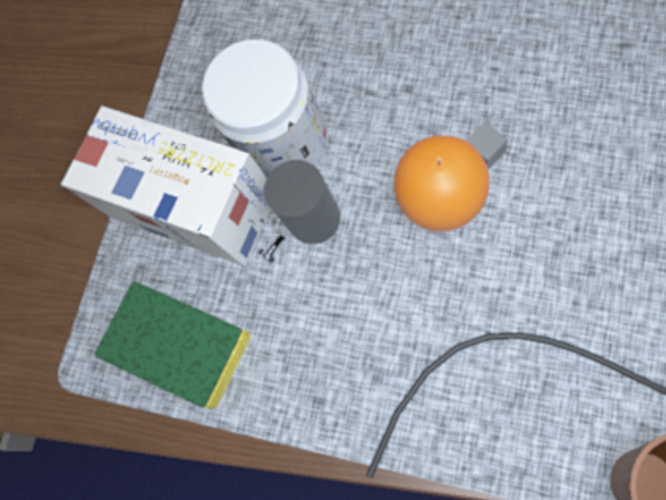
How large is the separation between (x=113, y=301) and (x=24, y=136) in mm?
193

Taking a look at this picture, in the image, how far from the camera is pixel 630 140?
51.9 centimetres

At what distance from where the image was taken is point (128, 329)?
525mm

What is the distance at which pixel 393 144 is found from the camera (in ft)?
1.84

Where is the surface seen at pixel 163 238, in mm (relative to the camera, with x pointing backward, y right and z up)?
(-576, -146, 10)

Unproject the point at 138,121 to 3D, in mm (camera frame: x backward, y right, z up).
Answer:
(-520, -149, 99)

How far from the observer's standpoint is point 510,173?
0.53 meters

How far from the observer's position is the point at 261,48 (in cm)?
49.1

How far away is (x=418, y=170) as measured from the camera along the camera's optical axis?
1.560 feet

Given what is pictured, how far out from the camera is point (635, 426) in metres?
0.45

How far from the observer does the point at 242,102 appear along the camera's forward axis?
480mm

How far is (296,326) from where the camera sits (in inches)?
20.79

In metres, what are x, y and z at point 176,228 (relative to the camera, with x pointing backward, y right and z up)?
(-0.500, -0.117, 0.016)
